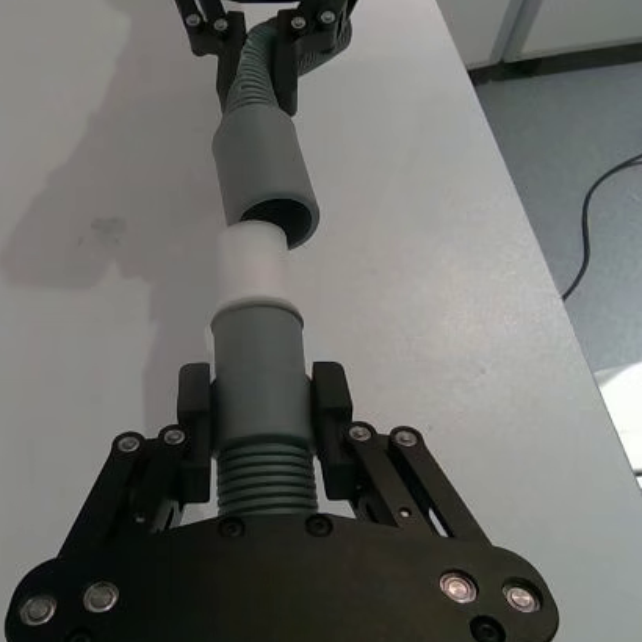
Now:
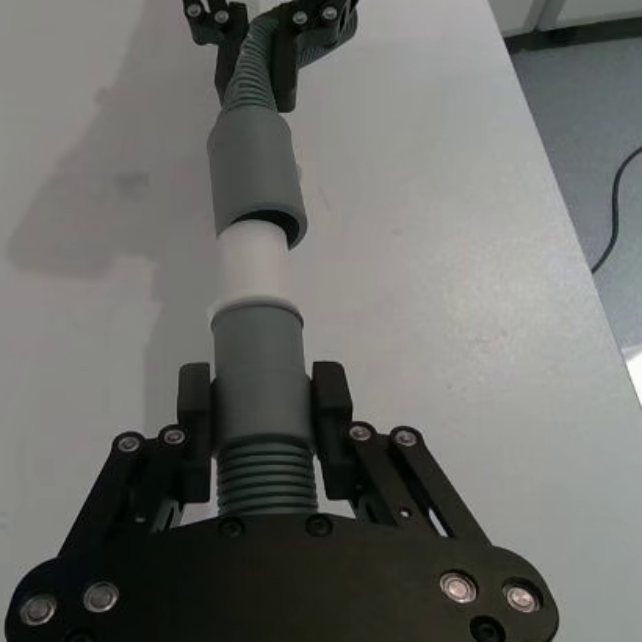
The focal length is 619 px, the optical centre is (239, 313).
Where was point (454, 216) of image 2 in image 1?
[430, 255]
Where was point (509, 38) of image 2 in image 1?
[475, 71]
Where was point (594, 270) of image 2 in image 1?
[567, 294]
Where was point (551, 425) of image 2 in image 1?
[533, 463]
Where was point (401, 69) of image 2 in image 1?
[373, 111]
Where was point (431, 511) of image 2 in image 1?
on the gripper
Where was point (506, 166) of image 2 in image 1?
[478, 205]
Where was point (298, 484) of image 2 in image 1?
on the gripper
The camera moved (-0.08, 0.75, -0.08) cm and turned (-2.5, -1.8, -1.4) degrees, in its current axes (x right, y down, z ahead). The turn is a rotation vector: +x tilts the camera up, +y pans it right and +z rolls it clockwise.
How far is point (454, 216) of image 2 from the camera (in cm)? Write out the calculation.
Match in image 1: (430, 255)
Lens distortion: small
With the camera's turn undone = (430, 255) rotated by (2.5, 1.8, 1.4) degrees = (454, 232)
Parallax in y = 232 - 216 = 16 px
Pixels from centre = 232 - 313 = -81 px
Depth = (focal length * move down - pixels from centre * move ahead) / parallax = (619 * 0.75 - (-81) * (-0.08)) / 16 = (464.25 - 6.48) / 16 = 457.77 / 16 = 28.6 cm
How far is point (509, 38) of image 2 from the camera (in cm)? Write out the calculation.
Match in image 1: (475, 71)
Lens distortion: small
With the camera's turn undone = (475, 71) rotated by (2.5, 1.8, 1.4) degrees = (509, 42)
Parallax in y = 42 - 38 = 4 px, too small to triangulate
Estimated depth: about 140.4 cm
